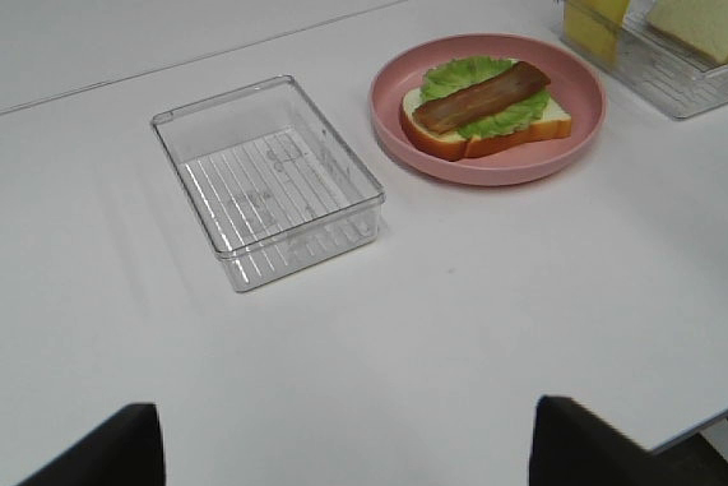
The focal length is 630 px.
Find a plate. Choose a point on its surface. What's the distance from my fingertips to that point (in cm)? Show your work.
Where the fingertips would meet: pixel (344, 443), depth ~ 12.1 cm
Plate: pixel (574, 86), depth ~ 59.0 cm
Ahead = object depth - fingertip depth = 59.0 - 12.1 = 46.9 cm
Right of the fingertips ~ 21.4 cm
Down from the fingertips ~ -21.1 cm
Total distance = sqrt(ahead**2 + right**2 + down**2) = sqrt(46.9**2 + 21.4**2 + (-21.1)**2) = 55.7 cm
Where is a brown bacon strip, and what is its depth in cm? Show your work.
Location: (446, 114)
Edge pixels: (422, 124), (541, 72)
Size in the image = sqrt((541 - 422)**2 + (124 - 72)**2) = 130 px
Real size ~ 12.1 cm
Distance from the camera = focal length * real size / size in the image = 630 * 12.1 / 130 = 58.6 cm
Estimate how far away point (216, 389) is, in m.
0.418
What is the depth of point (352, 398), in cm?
40.8
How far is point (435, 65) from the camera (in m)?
0.637
